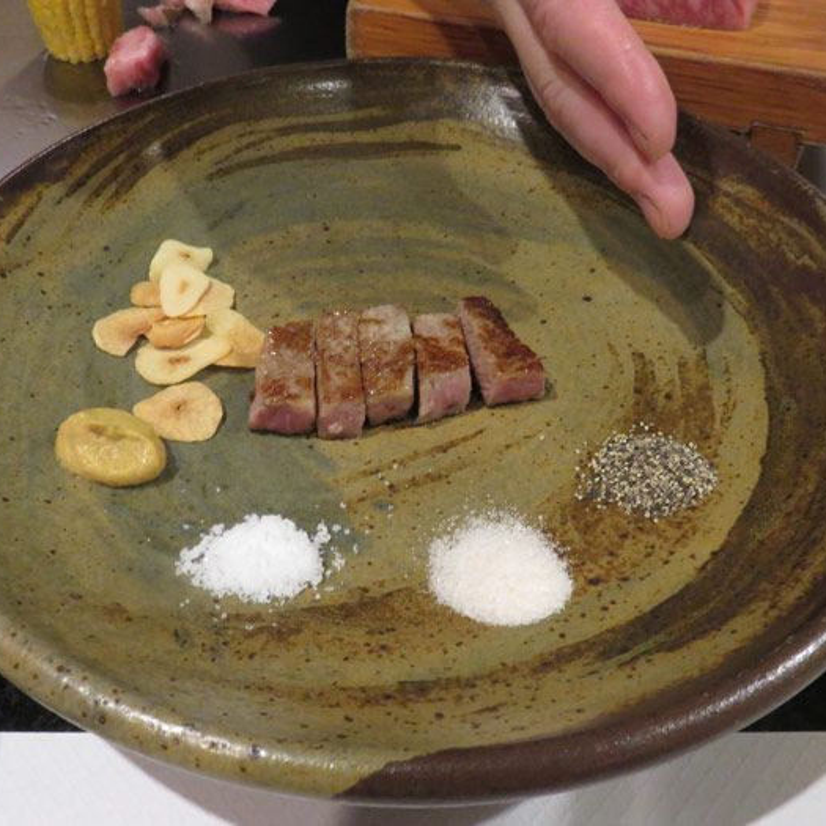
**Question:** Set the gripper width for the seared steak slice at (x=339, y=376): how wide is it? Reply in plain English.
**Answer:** 1.3 cm wide.

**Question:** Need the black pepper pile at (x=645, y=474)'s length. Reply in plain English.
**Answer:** Looks like 3.9 cm.

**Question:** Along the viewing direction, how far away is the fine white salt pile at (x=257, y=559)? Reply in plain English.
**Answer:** It's 42.6 cm away.

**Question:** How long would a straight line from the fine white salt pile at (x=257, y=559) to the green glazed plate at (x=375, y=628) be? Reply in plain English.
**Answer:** Estimated: 3.8 cm.

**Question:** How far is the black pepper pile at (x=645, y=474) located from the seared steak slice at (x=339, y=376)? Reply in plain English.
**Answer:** About 9.2 cm, straight-line.

